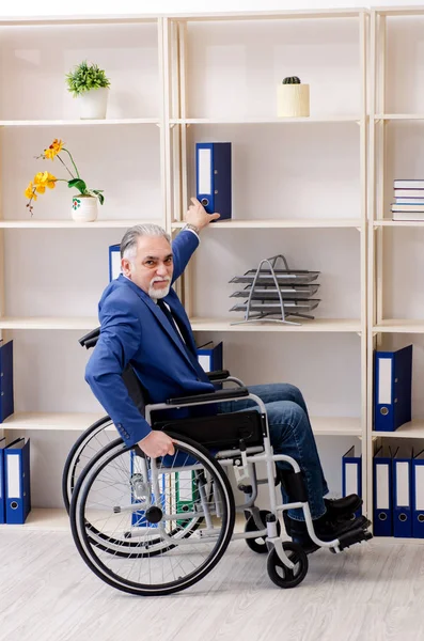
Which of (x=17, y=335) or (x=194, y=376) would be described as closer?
(x=194, y=376)

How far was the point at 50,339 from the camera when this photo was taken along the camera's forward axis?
4219 millimetres

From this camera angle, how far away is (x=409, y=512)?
379 centimetres

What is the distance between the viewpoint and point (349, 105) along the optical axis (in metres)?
3.86

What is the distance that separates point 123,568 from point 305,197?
1.59m

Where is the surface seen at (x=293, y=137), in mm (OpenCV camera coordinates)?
(320, -721, 3930)

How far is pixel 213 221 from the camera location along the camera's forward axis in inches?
148

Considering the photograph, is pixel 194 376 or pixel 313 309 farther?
pixel 313 309

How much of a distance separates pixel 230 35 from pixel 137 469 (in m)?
1.76

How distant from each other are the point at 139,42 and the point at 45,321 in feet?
3.85

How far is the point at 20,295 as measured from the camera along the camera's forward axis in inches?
165

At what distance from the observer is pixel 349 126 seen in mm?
3891

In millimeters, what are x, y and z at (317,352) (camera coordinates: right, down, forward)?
(430, 128, 4059)

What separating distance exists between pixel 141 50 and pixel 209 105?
0.35 metres

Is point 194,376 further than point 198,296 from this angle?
No

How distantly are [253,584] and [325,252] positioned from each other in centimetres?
135

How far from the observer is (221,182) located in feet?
12.5

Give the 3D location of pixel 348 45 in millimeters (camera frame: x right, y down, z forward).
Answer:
(525, -1056, 3832)

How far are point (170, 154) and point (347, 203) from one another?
0.72m

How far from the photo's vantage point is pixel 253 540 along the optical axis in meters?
3.68

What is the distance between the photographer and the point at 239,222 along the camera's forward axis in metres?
3.74
